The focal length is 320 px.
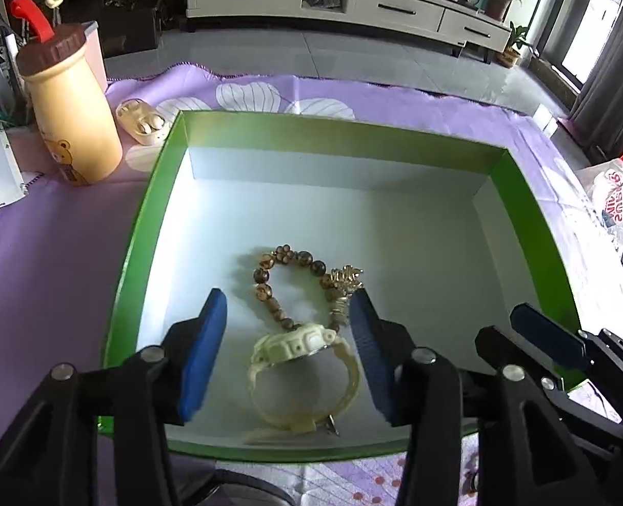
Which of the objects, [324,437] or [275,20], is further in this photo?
[275,20]

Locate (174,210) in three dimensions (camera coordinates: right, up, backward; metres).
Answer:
(-0.096, 0.028, -0.204)

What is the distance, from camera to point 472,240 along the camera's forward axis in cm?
26.2

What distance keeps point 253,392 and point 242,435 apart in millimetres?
29

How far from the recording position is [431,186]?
0.269 meters

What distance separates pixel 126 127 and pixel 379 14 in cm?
166.8

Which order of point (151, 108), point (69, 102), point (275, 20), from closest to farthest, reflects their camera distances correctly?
point (69, 102)
point (151, 108)
point (275, 20)

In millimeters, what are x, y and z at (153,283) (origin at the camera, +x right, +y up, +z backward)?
(-93, -20, -169)

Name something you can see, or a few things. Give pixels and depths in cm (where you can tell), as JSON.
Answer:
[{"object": "cream watch", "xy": [304, 376], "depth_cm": 18.7}, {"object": "brown bead bracelet", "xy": [286, 272]}, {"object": "green box", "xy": [143, 218], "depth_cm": 14.8}, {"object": "tan bottle", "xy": [68, 115], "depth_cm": 17.2}]

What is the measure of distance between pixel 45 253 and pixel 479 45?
2.328 metres

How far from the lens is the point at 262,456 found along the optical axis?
103mm

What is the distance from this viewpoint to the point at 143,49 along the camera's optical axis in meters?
1.134

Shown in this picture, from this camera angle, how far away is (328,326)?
8.08 inches

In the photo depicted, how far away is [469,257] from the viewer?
253 mm

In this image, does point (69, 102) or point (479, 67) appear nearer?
point (69, 102)

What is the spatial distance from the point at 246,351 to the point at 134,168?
192mm

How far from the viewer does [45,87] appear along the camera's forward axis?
0.469 ft

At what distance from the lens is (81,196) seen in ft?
0.728
